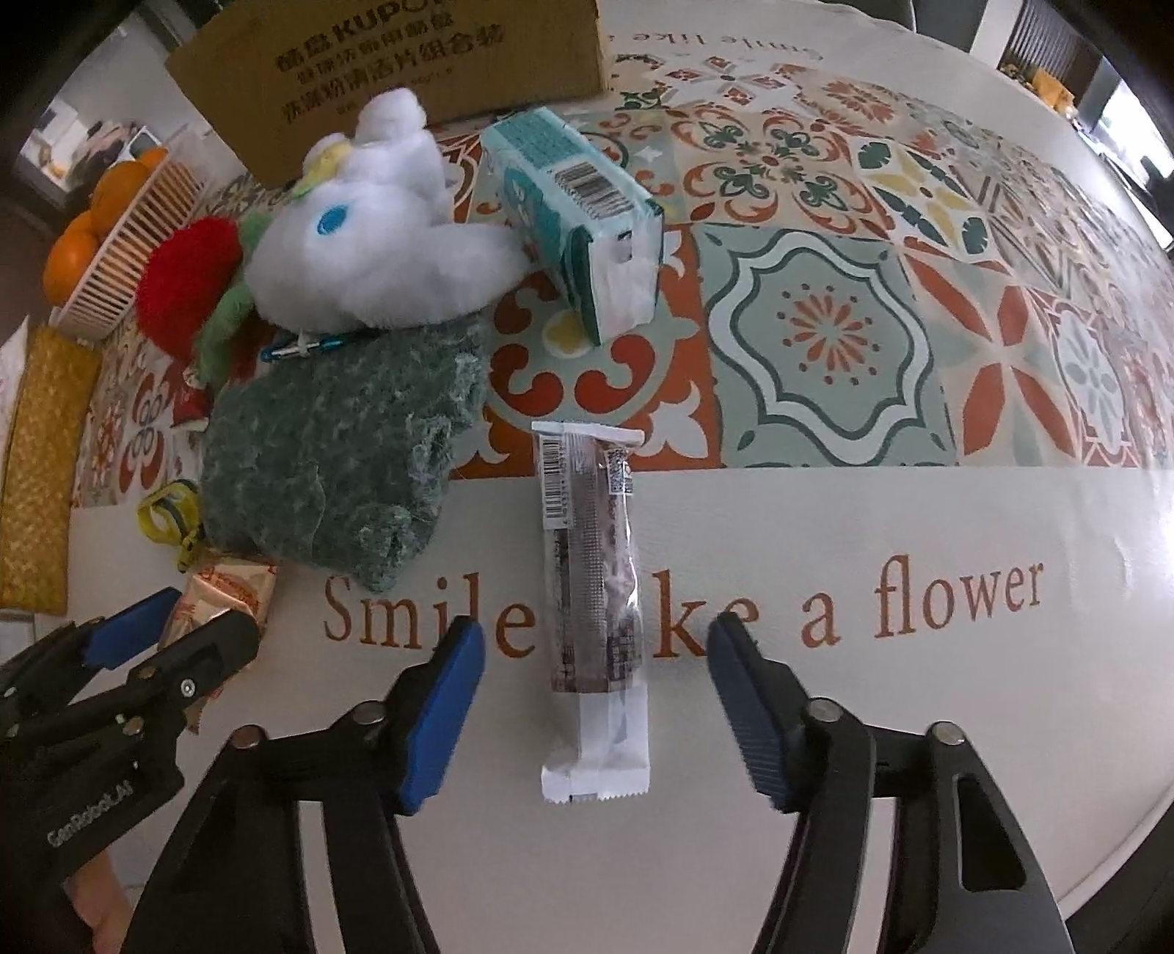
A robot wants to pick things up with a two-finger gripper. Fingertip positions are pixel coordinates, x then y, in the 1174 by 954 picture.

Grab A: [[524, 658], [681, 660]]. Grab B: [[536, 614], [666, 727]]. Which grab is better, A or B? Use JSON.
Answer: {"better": "A", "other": "slips"}

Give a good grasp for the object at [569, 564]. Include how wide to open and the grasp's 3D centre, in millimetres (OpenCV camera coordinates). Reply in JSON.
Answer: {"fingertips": [[517, 616], [679, 611]], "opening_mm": 47, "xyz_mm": [1, 31, 126]}

